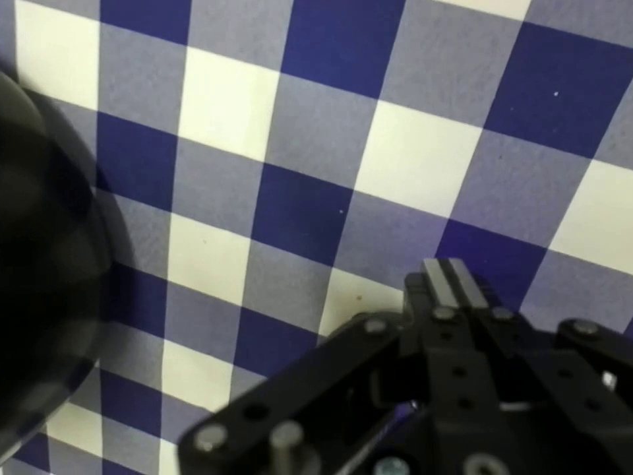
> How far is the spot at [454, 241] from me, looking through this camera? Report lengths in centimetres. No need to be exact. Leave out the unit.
22
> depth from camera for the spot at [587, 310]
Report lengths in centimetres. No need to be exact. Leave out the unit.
21
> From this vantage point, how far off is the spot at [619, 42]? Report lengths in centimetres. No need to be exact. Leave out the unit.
17
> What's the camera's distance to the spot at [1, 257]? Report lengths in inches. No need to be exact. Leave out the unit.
8
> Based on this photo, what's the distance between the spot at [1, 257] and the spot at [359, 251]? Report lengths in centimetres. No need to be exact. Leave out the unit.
15
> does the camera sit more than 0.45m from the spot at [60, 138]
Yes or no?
no
